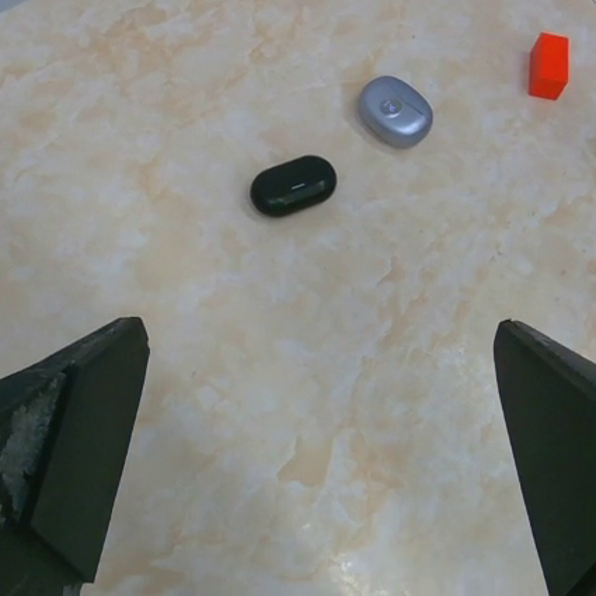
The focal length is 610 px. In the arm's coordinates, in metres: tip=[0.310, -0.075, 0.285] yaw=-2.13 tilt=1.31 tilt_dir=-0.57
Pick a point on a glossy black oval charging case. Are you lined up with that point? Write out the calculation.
Glossy black oval charging case: at (295, 185)
Spot straight below the gripper: (301, 467)
Gap right in the image ≈ -0.008 m
Gap up in the image ≈ 0.193 m
Image right, in the arm's axes = (cos(yaw), sin(yaw)) = (cos(-2.13), sin(-2.13)) = (-0.531, -0.848)
Image up, in the arm's axes = (-sin(yaw), cos(yaw)) = (0.848, -0.531)
Move = gap right × image right + gap up × image up = -0.008 × (-0.531, -0.848) + 0.193 × (0.848, -0.531) = (0.168, -0.096) m
New position = tip + move = (0.310, -0.075) + (0.168, -0.096) = (0.478, -0.171) m
Distance to move = √(0.168² + (-0.096)²) = 0.193 m
Lined up (within 0.02 m)? 0.193 ≥ 0.02, so no
